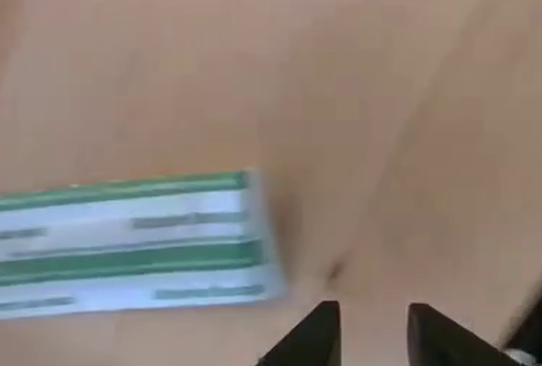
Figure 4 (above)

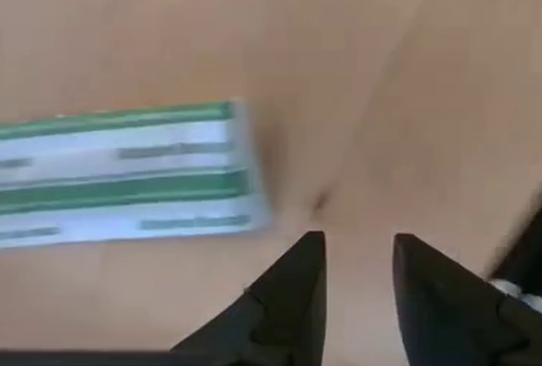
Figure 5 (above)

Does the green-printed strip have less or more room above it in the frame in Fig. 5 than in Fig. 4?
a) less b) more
a) less
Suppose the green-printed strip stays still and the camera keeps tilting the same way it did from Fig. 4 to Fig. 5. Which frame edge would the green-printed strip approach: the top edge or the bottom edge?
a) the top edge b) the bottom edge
a) the top edge
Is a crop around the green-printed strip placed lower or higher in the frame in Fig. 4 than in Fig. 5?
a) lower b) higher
a) lower
